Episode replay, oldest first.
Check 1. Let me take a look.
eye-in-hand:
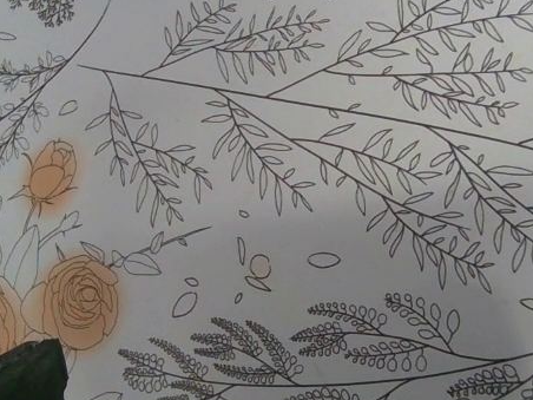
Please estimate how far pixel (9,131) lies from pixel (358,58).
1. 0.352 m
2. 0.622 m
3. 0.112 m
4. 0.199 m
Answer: 3. 0.112 m
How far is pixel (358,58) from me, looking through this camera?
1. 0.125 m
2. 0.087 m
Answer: 1. 0.125 m
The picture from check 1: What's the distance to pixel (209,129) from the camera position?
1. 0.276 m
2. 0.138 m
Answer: 2. 0.138 m
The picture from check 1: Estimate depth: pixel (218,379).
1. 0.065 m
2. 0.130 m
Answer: 2. 0.130 m
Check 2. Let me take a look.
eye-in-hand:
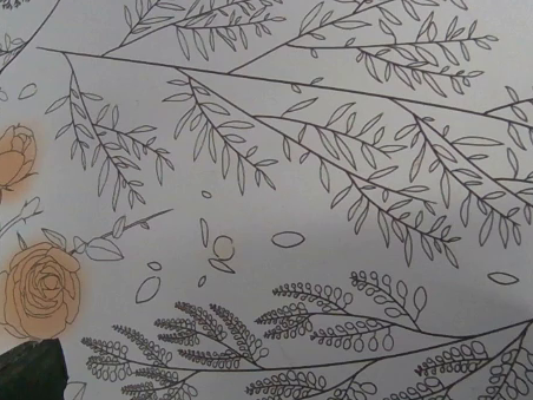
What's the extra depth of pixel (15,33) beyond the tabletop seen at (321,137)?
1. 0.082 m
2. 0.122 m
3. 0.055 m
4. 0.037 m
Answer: 4. 0.037 m
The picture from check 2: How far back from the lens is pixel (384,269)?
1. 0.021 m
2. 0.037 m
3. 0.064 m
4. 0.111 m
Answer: 4. 0.111 m
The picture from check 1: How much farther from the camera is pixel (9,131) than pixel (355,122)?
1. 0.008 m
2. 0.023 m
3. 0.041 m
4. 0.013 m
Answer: 3. 0.041 m
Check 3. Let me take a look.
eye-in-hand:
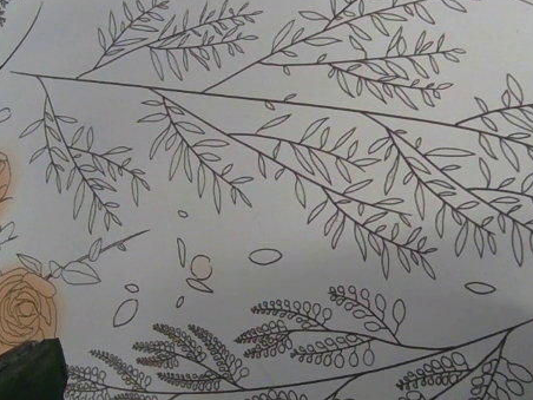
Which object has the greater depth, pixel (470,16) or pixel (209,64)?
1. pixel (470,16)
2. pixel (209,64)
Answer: 2. pixel (209,64)
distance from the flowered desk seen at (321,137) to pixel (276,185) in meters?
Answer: 0.015 m
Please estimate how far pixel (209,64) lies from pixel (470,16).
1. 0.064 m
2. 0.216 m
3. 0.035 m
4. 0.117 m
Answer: 1. 0.064 m
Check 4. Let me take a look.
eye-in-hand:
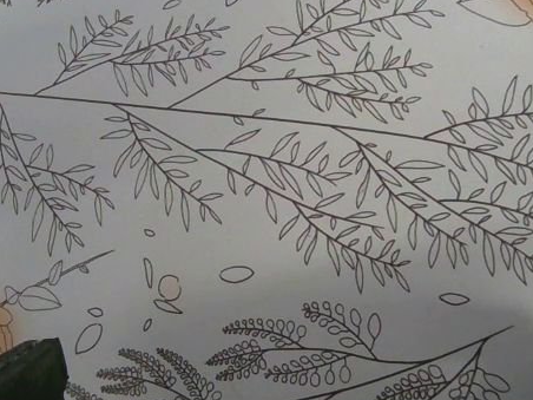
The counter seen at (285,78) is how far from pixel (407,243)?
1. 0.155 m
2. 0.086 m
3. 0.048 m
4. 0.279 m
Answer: 3. 0.048 m
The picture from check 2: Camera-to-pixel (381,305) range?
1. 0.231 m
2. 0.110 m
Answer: 2. 0.110 m
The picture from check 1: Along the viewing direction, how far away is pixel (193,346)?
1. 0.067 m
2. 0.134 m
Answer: 2. 0.134 m
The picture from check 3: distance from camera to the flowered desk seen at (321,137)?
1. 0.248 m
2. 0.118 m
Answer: 2. 0.118 m
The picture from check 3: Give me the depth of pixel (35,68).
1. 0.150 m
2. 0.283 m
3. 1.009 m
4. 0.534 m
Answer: 1. 0.150 m
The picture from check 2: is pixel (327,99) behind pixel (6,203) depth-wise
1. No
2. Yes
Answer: 1. No
